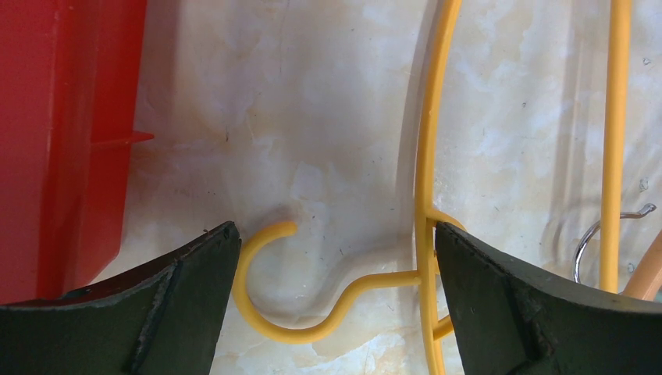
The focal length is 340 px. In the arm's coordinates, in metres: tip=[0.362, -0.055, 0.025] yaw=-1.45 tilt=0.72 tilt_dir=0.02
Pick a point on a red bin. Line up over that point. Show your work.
Red bin: pixel (55, 141)
Spot straight below the gripper: (334, 224)
Offset right in the picture ≈ -0.066 m
Offset up in the picture ≈ 0.040 m
Picture right, in the arm's axes = (cos(yaw), sin(yaw)) = (cos(-1.45), sin(-1.45)) = (0.121, -0.993)
Picture up, in the arm's axes = (-sin(yaw), cos(yaw)) = (0.993, 0.121)
Move = offset right × picture right + offset up × picture up = -0.066 × (0.121, -0.993) + 0.040 × (0.993, 0.121) = (0.032, 0.070) m
Goal = tip + move = (0.362, -0.055) + (0.032, 0.070) = (0.394, 0.015) m
Length of the move = √(0.032² + 0.070²) = 0.077 m
Already lined up (within 0.02 m)? 0.077 ≥ 0.02, so no
